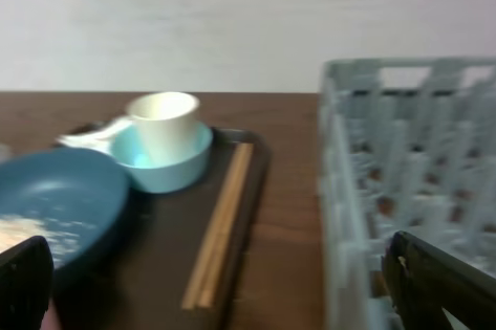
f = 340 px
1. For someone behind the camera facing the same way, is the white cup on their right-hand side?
no
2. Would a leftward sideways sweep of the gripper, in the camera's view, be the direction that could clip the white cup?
yes
